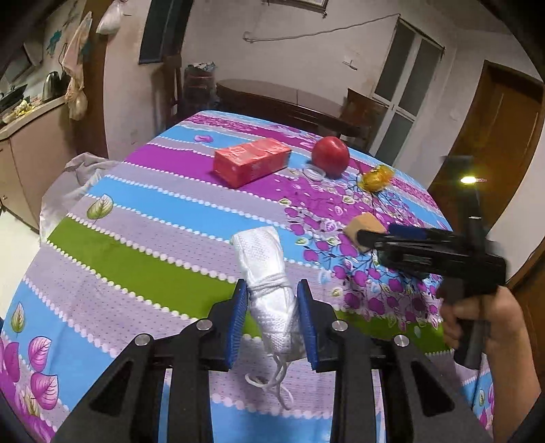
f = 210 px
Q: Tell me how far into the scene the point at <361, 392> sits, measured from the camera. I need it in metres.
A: approx. 0.043 m
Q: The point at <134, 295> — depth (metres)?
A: approx. 0.147 m
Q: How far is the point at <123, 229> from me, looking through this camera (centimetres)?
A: approx. 18.8 cm
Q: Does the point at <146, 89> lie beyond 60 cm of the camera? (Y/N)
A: Y
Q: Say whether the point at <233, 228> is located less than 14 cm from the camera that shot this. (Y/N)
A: N
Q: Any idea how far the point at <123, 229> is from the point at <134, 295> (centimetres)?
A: approx. 8.3 cm
